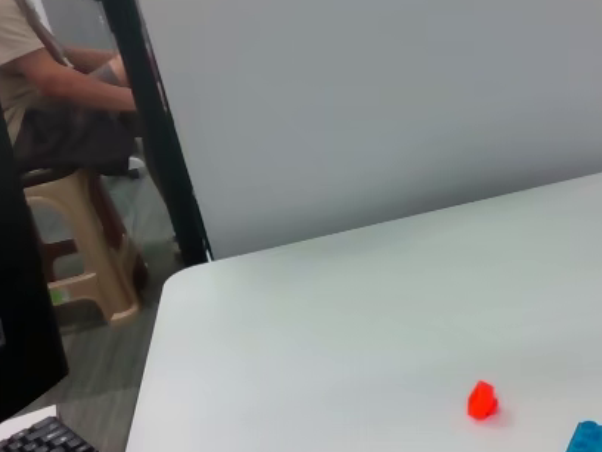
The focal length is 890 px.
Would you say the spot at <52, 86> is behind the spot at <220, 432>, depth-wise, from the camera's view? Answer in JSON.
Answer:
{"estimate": true}
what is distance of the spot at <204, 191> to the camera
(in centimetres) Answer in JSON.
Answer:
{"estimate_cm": 83.3}
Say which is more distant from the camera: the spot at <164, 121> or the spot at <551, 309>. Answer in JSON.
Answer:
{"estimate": "spot at <164, 121>"}
